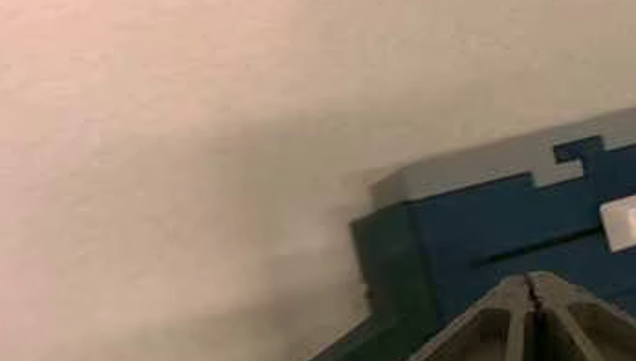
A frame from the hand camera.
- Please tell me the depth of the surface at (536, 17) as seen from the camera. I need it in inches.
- 12.7 inches
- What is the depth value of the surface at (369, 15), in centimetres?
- 32.0 centimetres
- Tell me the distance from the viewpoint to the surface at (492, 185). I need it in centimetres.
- 22.6 centimetres
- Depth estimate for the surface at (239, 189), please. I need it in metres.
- 0.310 metres
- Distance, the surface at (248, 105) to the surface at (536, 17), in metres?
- 0.123 metres
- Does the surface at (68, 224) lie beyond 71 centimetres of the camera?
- Nope
